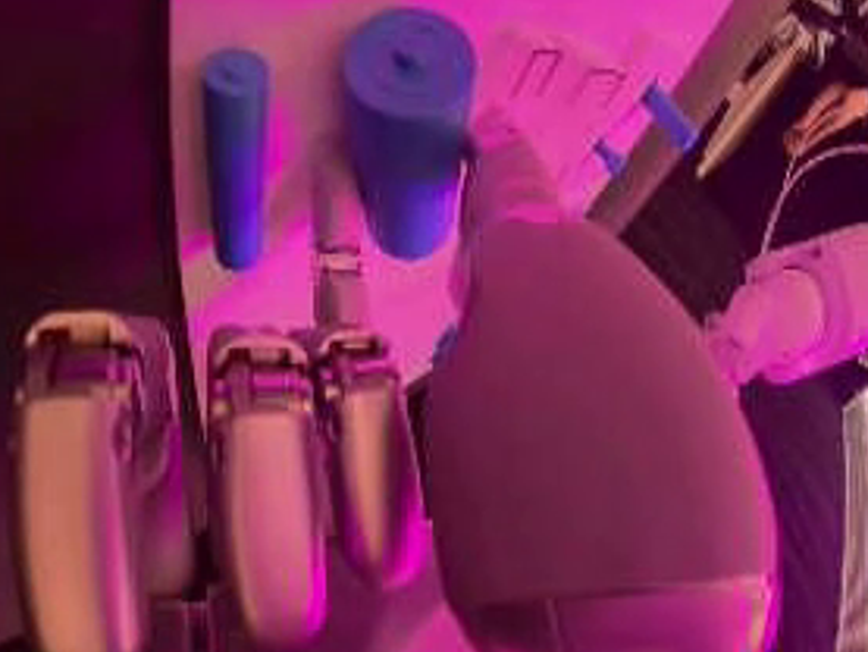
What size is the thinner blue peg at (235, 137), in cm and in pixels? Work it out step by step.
True size ≈ 4.7 cm
Endpoints: (235, 51), (235, 271)
Size in pixels = 271 - 51 = 220 px
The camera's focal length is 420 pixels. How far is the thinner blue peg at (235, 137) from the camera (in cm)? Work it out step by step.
Depth = focal length × true size / size in pixels = 420 × 4.7 / 220 = 9.0 cm
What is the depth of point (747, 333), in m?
0.34
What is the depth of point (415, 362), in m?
0.36
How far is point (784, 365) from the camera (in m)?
0.33
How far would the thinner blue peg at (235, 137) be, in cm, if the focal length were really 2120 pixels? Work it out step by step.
Depth = focal length × true size / size in pixels = 2120 × 4.7 / 220 = 45.3 cm
